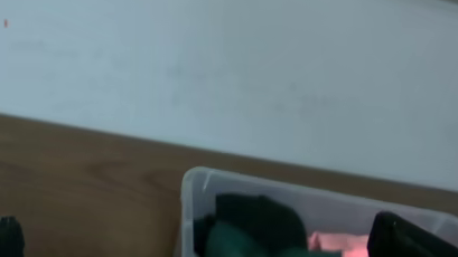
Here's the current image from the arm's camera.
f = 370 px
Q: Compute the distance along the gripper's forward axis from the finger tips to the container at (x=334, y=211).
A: About 284 mm.
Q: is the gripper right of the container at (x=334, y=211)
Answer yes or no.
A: No.
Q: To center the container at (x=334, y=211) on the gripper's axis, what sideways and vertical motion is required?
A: 185 mm to the right, 254 mm down.
